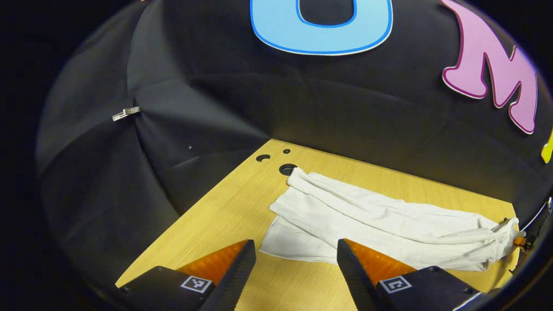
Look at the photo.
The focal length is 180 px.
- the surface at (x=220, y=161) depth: 68 centimetres
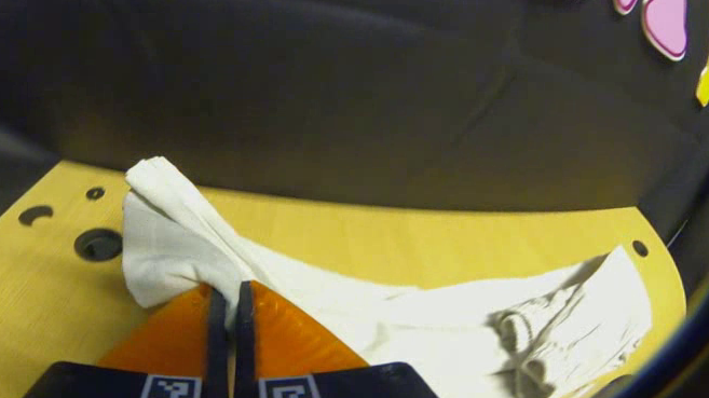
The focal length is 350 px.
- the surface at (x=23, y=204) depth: 27 centimetres
